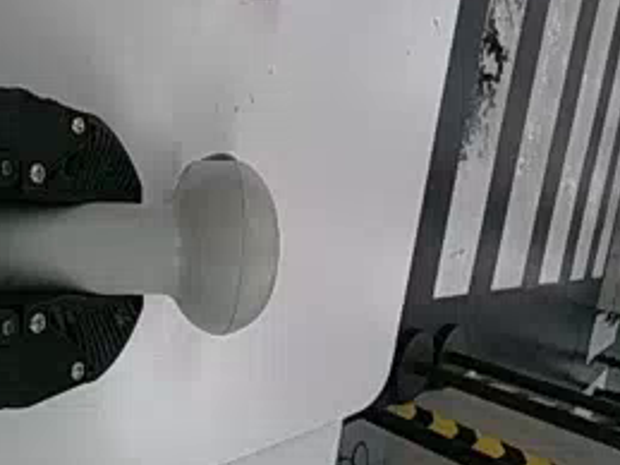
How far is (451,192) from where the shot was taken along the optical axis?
89.46 inches

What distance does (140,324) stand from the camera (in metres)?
0.254

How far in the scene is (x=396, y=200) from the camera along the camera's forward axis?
41.9 cm

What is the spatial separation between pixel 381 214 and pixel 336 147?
0.272ft

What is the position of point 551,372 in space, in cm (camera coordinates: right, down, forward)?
(212.2, 123.2, 454.1)

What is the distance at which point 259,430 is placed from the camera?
1.118 ft

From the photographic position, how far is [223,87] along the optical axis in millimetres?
265

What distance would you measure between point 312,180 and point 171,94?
11.6 cm

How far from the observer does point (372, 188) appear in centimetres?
38.9

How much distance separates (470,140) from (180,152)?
2.234 meters

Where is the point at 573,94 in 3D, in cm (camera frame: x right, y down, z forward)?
(170.7, -89.4, 339.4)

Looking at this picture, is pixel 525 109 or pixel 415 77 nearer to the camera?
pixel 415 77

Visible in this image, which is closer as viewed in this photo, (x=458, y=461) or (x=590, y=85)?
(x=458, y=461)

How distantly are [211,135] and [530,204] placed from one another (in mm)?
3210

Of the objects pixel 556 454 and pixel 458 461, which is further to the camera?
pixel 556 454

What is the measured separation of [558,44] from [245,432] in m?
3.279

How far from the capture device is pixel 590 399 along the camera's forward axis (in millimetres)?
2148

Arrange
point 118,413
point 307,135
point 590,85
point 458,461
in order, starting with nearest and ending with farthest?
point 118,413
point 307,135
point 458,461
point 590,85

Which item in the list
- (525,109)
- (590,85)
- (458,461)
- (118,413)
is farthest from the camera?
(590,85)

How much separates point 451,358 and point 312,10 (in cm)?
241.4

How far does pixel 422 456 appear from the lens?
2141mm

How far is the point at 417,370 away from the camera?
219.7 centimetres

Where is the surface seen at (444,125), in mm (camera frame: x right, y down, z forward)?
(537, -428, 2100)
